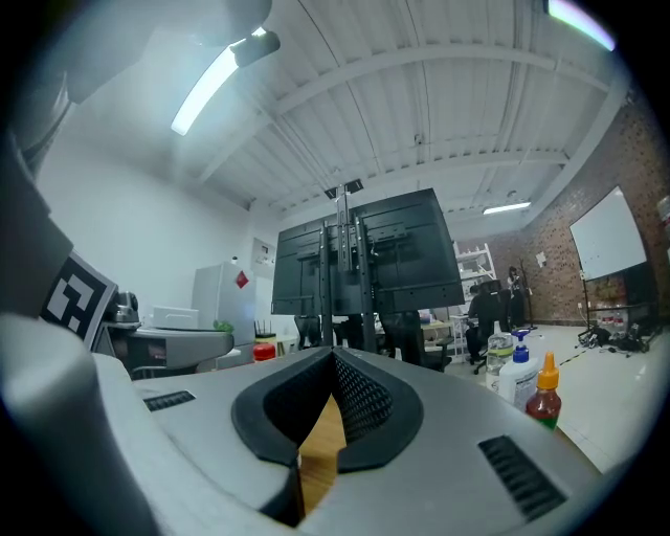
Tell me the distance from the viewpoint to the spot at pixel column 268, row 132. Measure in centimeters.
I'd say 155 centimeters.
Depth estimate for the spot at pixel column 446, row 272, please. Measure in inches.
Estimated at 29 inches.
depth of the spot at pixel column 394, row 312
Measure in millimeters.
Roughly 781 millimeters from the viewpoint.
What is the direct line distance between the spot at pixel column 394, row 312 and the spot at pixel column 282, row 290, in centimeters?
The distance is about 85 centimeters.
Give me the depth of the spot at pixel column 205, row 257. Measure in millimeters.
1885 millimeters.
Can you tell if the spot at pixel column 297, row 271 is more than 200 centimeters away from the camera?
nope
